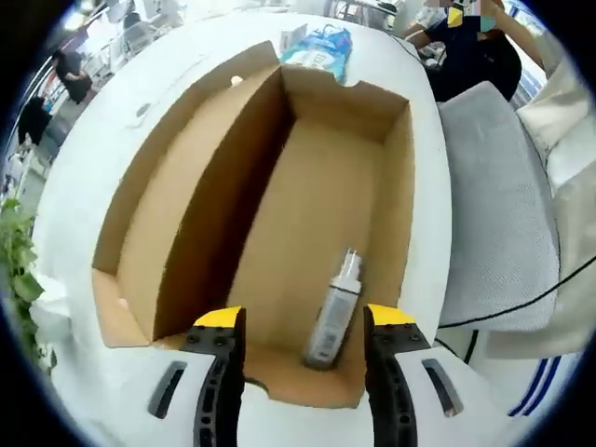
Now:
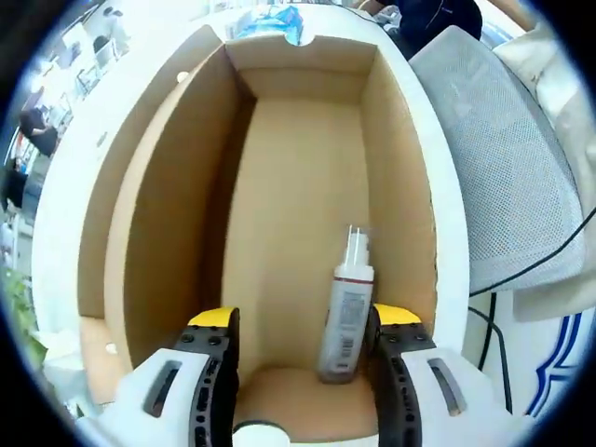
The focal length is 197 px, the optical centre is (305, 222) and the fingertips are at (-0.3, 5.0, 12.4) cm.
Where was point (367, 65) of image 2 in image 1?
[396, 114]
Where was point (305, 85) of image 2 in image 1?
[341, 117]
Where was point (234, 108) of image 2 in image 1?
[276, 123]
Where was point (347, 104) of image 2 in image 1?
[372, 141]
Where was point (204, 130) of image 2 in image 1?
[250, 141]
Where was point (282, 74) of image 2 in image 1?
[324, 101]
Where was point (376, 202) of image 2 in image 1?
[375, 232]
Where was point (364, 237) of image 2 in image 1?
[358, 259]
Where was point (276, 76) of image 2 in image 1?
[317, 102]
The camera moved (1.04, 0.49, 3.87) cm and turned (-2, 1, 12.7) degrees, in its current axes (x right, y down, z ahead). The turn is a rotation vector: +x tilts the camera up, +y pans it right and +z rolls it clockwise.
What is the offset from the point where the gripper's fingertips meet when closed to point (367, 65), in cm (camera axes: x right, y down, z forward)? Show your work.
Same point in image 1: (396, 114)
Lens distortion: too large to triangulate
Estimated depth ≈ 14.7 cm
Right of the camera ≈ 6.4 cm
Down from the camera ≈ -16.0 cm
Offset = (right, down, depth) - fingertips = (6.4, -16.0, 14.7) - (-0.3, 5.0, 12.4) = (6.7, -21.0, 2.3) cm
Would closing now pinch that exact spot? no
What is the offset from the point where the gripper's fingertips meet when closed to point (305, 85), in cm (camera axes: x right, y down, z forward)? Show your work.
Same point in image 1: (341, 117)
Lens distortion: too large to triangulate
Estimated depth ≈ 18.3 cm
Right of the camera ≈ 0.1 cm
Down from the camera ≈ -15.4 cm
Offset = (right, down, depth) - fingertips = (0.1, -15.4, 18.3) - (-0.3, 5.0, 12.4) = (0.4, -20.4, 5.9) cm
Would closing now pinch that exact spot? no
